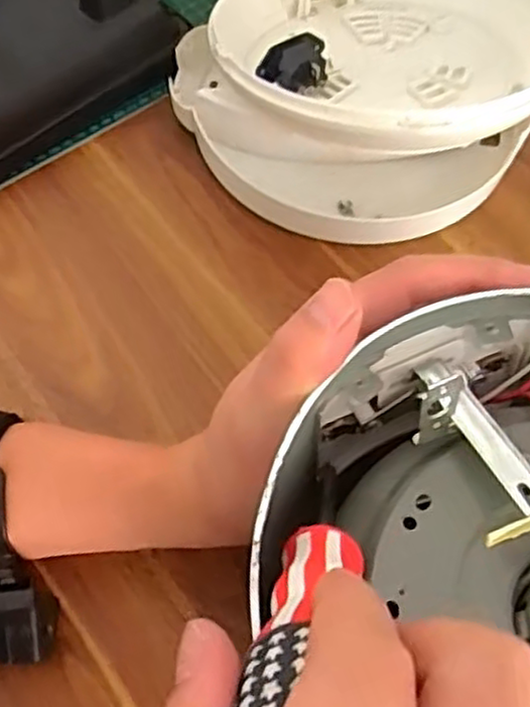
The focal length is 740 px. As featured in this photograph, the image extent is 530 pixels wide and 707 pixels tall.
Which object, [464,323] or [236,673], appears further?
[464,323]

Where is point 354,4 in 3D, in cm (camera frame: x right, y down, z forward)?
(5.9, -23.4, 51.5)

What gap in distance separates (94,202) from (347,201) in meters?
0.156

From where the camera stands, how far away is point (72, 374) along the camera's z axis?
1.304 feet

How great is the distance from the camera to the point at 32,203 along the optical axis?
0.454 meters

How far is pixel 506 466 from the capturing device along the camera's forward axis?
0.240 metres

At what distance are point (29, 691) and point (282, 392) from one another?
19.4cm

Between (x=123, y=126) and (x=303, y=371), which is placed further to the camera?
(x=123, y=126)

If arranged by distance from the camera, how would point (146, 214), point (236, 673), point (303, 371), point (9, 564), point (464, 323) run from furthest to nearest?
point (146, 214) → point (9, 564) → point (464, 323) → point (303, 371) → point (236, 673)

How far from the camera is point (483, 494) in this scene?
240 millimetres

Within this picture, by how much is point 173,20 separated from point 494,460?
38.0 cm

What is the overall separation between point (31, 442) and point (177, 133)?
0.839ft

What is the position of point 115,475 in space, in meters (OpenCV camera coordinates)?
(-0.062, 0.051, 0.300)

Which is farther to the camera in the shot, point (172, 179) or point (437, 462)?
point (172, 179)

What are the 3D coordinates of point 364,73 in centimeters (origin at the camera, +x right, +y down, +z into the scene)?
(5.9, -16.9, 46.0)

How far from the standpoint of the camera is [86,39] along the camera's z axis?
0.466 m

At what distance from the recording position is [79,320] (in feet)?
1.355

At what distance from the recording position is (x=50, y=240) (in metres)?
0.440

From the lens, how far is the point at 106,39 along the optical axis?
18.47 inches

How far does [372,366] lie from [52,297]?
0.226 metres

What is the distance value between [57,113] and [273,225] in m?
0.155

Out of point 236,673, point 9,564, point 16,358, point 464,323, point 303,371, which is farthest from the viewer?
point 16,358

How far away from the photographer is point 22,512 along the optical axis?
0.980ft
